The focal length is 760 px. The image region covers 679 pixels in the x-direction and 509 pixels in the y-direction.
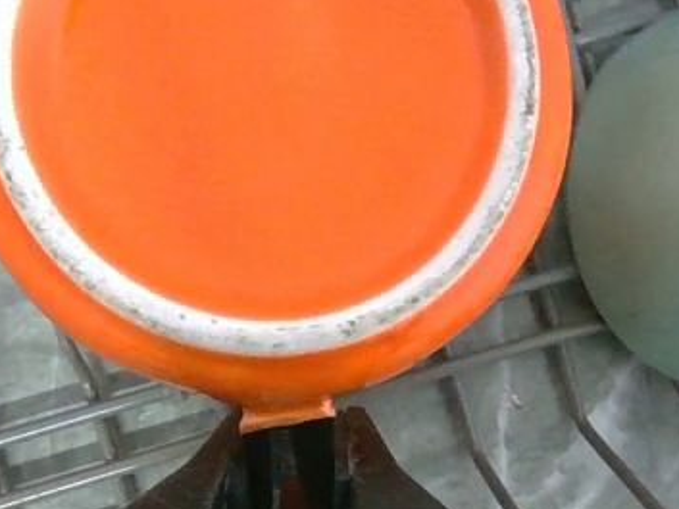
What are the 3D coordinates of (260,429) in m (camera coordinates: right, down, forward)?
(-0.013, 0.028, 0.120)

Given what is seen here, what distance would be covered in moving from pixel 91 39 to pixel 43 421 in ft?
0.332

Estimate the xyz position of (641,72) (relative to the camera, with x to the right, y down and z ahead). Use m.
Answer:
(0.069, -0.041, 0.177)

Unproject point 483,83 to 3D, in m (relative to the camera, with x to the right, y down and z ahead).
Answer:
(0.022, -0.026, 0.120)

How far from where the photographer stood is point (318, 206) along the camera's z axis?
11.7 cm

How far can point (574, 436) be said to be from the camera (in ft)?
0.643

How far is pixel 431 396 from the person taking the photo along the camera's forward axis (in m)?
0.193

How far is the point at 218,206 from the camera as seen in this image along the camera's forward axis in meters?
0.116

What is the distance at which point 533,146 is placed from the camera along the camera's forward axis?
11.6 cm

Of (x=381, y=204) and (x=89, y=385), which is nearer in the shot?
(x=381, y=204)

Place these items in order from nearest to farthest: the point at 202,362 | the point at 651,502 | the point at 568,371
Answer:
the point at 202,362
the point at 651,502
the point at 568,371

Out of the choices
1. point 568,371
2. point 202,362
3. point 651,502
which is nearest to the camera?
point 202,362

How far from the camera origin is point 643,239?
0.168m

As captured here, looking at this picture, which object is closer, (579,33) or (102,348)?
(102,348)

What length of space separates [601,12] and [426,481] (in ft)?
0.434

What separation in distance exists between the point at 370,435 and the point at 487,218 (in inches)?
1.57

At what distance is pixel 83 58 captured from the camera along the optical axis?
0.386 ft

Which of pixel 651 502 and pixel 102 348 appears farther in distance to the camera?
pixel 651 502

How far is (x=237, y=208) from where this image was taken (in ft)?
0.382

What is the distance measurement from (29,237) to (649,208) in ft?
0.412

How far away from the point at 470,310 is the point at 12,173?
0.228 ft

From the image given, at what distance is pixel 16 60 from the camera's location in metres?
0.112

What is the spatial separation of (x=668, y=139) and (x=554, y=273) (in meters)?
0.048
